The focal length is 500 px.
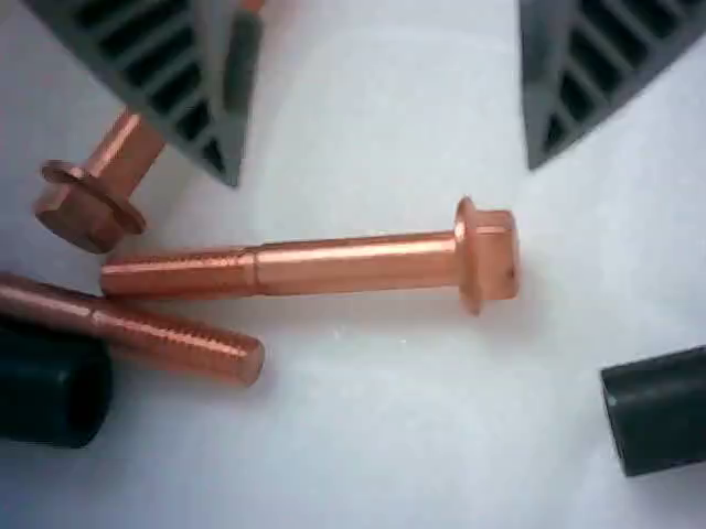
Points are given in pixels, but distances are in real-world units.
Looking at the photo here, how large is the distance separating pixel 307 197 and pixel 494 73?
8.4cm

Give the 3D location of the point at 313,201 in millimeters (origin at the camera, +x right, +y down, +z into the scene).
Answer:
(-15, -24, 187)

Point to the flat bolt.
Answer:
(332,266)

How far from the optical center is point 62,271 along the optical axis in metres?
0.183

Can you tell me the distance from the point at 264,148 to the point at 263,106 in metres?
0.015

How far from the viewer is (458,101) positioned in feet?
0.616

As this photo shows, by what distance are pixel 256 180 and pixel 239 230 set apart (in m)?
0.020

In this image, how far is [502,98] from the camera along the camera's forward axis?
188mm

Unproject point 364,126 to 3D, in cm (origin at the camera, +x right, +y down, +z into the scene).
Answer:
(0.5, -5.2, 18.7)

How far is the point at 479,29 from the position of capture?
18.6 centimetres

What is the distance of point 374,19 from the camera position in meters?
0.183

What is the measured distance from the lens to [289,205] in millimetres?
187

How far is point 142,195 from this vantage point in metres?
0.182

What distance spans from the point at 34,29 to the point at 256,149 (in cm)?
8.3

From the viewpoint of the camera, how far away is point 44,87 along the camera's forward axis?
0.573ft
